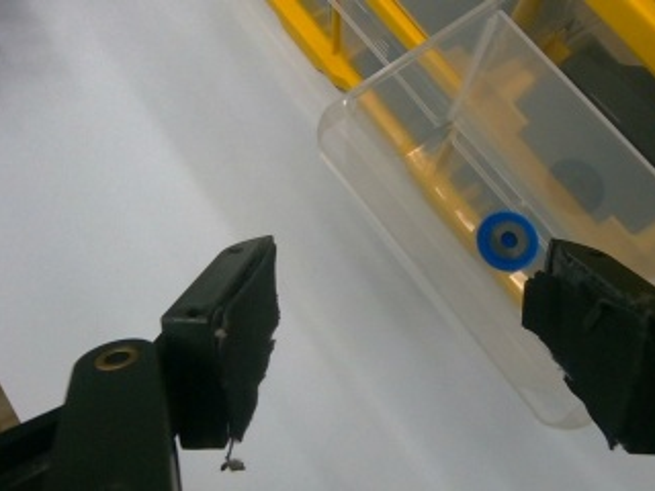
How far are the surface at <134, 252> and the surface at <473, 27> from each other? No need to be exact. My estimate is 0.27m.
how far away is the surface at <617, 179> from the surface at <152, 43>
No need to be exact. About 0.36m.
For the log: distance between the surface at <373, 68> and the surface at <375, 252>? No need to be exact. ~0.13m
